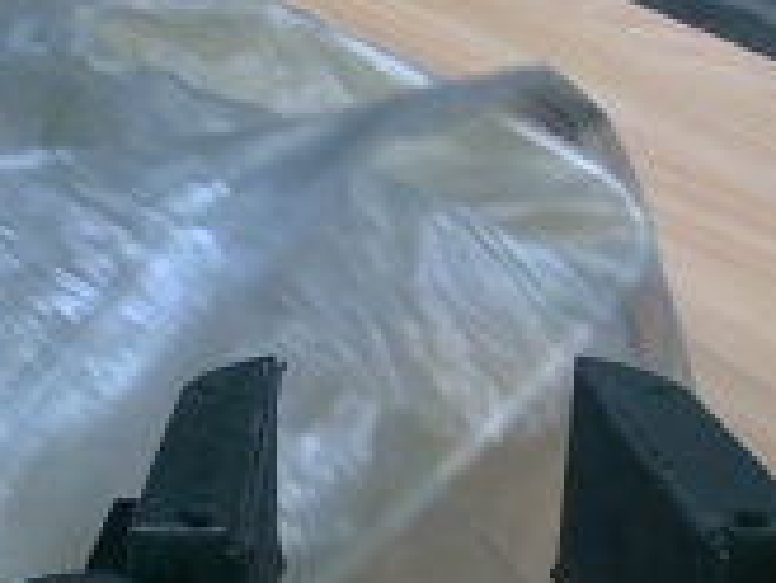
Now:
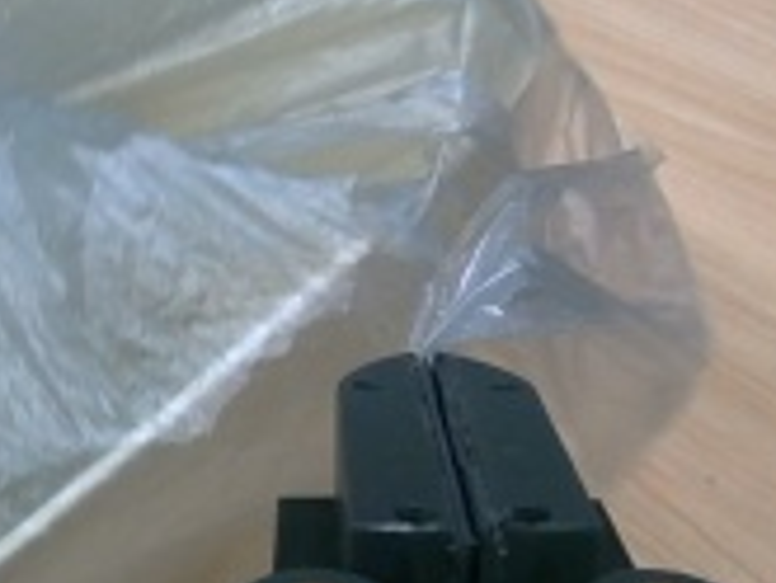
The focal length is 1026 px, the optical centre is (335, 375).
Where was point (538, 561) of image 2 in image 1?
on the gripper
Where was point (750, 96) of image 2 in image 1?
out of view
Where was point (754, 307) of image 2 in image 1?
out of view
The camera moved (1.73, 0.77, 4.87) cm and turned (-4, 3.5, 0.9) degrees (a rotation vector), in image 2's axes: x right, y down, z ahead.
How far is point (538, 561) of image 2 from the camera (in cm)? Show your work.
In image 1: it moves with the camera, so can't triangulate
Estimated depth: about 7.8 cm
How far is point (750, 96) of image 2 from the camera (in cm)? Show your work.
In image 1: out of view, so can't triangulate
Estimated depth: about 35.7 cm
